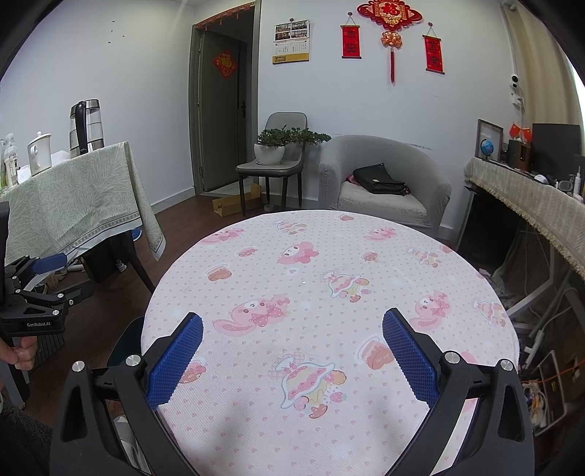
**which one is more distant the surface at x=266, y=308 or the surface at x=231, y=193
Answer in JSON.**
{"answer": "surface at x=231, y=193"}

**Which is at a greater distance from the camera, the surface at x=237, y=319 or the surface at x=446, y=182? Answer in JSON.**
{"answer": "surface at x=446, y=182"}

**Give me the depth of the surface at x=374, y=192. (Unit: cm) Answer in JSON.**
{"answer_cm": 116}

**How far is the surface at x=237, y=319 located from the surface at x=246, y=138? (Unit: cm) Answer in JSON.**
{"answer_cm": 305}

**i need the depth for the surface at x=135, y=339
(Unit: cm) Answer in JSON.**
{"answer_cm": 46}

